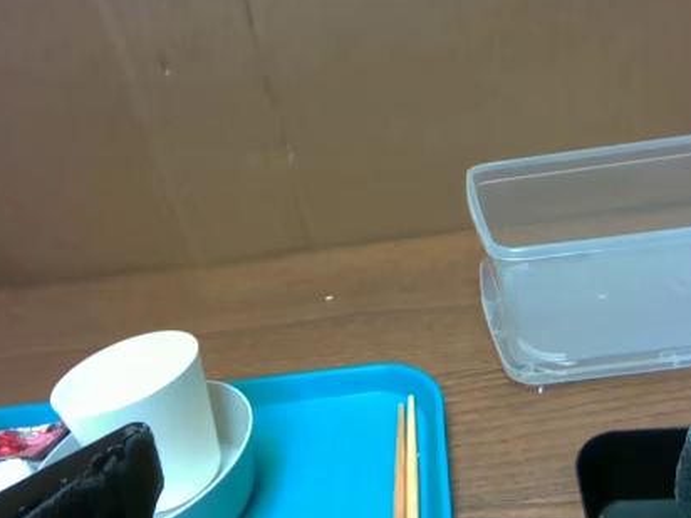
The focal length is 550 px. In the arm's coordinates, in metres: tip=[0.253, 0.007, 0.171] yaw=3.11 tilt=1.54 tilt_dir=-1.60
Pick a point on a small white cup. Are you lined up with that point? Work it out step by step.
Small white cup: pixel (98, 396)
Going straight down, the gripper lands: below the picture
Offset right in the picture ≈ -0.195 m
Offset up in the picture ≈ 0.163 m
Picture right, in the arm's axes = (cos(yaw), sin(yaw)) = (cos(3.11), sin(3.11)) = (-1.000, 0.032)
Picture up, in the arm's axes = (-sin(yaw), cos(yaw)) = (-0.032, -1.000)
Move = offset right · picture right + offset up · picture up = -0.195 · (-1.000, 0.032) + 0.163 · (-0.032, -1.000) = (0.190, -0.169) m
Target = tip + move = (0.253, 0.007) + (0.190, -0.169) = (0.443, -0.162) m
Distance to move = √(0.190² + (-0.169)²) = 0.254 m
Lined up (within 0.02 m)? 0.254 ≥ 0.02, so no
